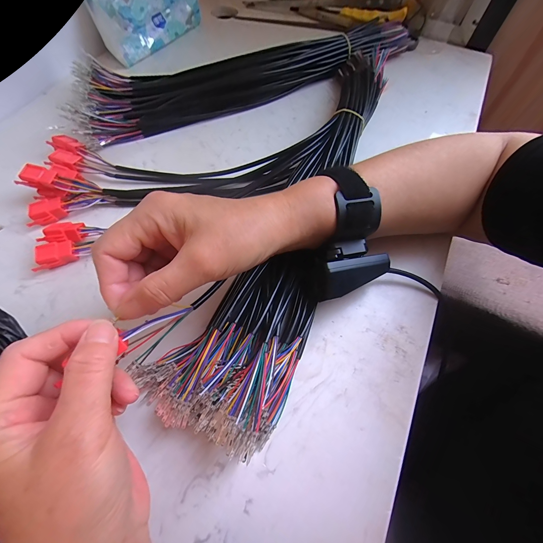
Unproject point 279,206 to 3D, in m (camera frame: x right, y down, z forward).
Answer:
(0.005, -0.043, 0.173)

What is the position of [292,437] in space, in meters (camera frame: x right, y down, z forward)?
(0.016, 0.125, 0.197)

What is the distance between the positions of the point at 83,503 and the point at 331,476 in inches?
6.00

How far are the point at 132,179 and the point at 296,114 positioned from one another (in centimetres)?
23.4

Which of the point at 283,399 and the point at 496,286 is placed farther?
the point at 496,286

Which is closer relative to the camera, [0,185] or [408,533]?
[0,185]

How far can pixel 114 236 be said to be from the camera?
0.501 feet

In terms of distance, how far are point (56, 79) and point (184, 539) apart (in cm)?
56.9

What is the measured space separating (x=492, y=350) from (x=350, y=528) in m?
0.317

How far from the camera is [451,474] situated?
1.192ft

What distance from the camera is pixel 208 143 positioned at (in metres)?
0.335

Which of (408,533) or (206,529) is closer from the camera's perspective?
(206,529)

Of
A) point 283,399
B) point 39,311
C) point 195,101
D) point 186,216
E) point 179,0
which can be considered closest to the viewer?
point 186,216

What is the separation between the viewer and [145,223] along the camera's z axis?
152 mm

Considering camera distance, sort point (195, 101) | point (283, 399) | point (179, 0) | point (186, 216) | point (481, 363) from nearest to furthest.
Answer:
1. point (186, 216)
2. point (283, 399)
3. point (195, 101)
4. point (481, 363)
5. point (179, 0)

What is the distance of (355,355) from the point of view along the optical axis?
225 mm

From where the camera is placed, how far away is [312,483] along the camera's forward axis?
0.185 m

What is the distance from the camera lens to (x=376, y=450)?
0.196 meters

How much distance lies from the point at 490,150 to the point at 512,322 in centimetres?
20.6

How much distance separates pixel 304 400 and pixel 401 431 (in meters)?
0.077

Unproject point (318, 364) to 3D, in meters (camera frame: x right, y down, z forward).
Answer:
(0.040, 0.078, 0.222)

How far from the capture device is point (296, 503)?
0.180m

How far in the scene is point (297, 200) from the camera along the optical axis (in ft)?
0.581
